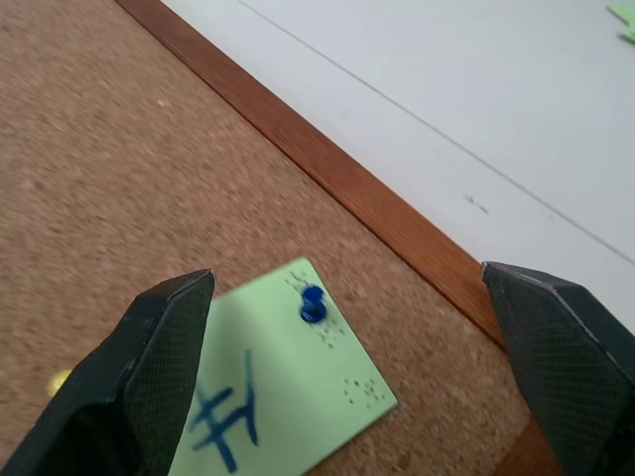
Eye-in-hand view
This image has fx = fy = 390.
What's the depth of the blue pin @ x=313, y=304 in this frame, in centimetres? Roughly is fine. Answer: Around 11 cm.
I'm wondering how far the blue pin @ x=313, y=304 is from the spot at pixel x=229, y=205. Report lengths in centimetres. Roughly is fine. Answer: Around 5 cm.
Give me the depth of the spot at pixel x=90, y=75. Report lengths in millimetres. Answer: Around 166 mm.
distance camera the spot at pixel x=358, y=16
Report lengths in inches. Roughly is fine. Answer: Around 9 in.
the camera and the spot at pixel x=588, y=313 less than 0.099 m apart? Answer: Yes.
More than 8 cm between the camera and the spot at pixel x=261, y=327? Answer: Yes.
